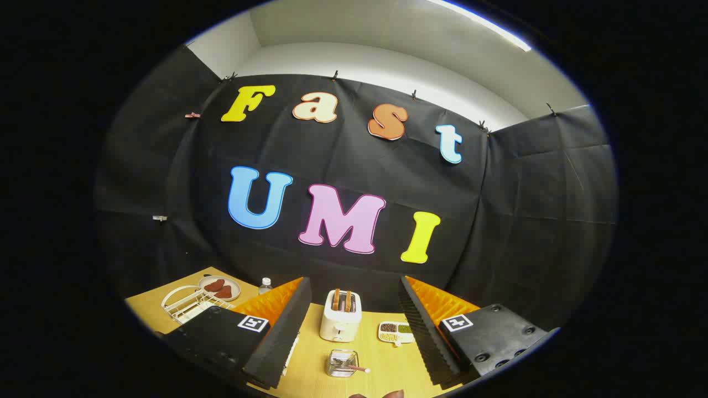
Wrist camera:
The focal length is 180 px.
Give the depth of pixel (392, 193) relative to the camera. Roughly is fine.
Approximately 821 mm.
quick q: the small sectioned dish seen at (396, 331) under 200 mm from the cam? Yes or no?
No.
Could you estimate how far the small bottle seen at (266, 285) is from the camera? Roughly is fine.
Approximately 482 mm.
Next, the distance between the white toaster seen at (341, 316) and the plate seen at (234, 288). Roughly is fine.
Approximately 494 mm.
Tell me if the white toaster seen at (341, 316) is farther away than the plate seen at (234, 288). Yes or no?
No.
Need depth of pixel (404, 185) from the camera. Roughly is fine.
Approximately 831 mm.
